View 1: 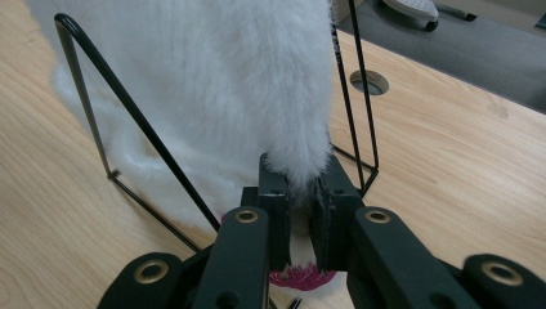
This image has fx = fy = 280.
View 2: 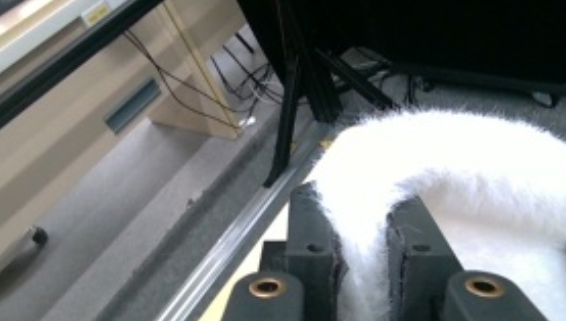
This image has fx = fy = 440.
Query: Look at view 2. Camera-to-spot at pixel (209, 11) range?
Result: 1582 mm from the camera.
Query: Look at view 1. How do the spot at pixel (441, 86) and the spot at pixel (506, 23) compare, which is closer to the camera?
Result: It's the spot at pixel (441, 86).
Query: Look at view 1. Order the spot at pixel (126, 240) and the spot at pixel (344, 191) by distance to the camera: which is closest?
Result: Looks like the spot at pixel (344, 191).
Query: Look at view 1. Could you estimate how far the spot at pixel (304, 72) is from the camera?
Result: I'd say 82 mm.
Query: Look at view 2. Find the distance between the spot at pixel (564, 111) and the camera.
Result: 1290 mm, roughly.
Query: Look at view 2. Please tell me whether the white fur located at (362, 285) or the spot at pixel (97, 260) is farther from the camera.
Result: The spot at pixel (97, 260), I'd say.
